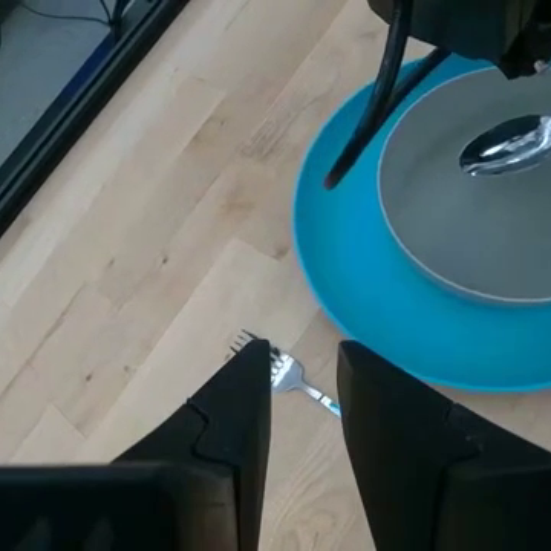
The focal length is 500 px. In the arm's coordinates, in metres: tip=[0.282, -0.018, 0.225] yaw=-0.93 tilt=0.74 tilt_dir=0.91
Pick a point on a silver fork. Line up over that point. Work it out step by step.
Silver fork: at (285, 372)
Going straight down, the gripper lands at: (361, 431)
Error right in the picture: about -0.050 m
Error up in the picture: about 0.040 m
Picture right, in the arm's axes = (cos(yaw), sin(yaw)) = (cos(-0.93), sin(-0.93)) = (0.598, -0.802)
Picture up, in the arm's axes = (-sin(yaw), cos(yaw)) = (0.802, 0.598)
Move = error right * picture right + error up * picture up = -0.050 * (0.598, -0.802) + 0.040 * (0.802, 0.598) = (0.002, 0.064) m
New position = tip + move = (0.282, -0.018) + (0.002, 0.064) = (0.284, 0.046) m
Length of the move = sqrt(0.002^2 + 0.064^2) = 0.064 m
Already lined up (within 0.02 m)? 0.064 >= 0.02, so no
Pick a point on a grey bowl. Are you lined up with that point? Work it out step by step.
Grey bowl: at (527, 193)
Going straight down, the gripper lands at: (361, 431)
Error right in the picture: about 0.123 m
Error up in the picture: about 0.153 m
Picture right, in the arm's axes = (cos(yaw), sin(yaw)) = (cos(-0.93), sin(-0.93)) = (0.598, -0.802)
Picture up, in the arm's axes = (-sin(yaw), cos(yaw)) = (0.802, 0.598)
Move = error right * picture right + error up * picture up = 0.123 * (0.598, -0.802) + 0.153 * (0.802, 0.598) = (0.196, -0.007) m
New position = tip + move = (0.282, -0.018) + (0.196, -0.007) = (0.478, -0.025) m
Length of the move = sqrt(0.196^2 + (-0.007)^2) = 0.196 m
Lined up (within 0.02 m)? 0.196 >= 0.02, so no
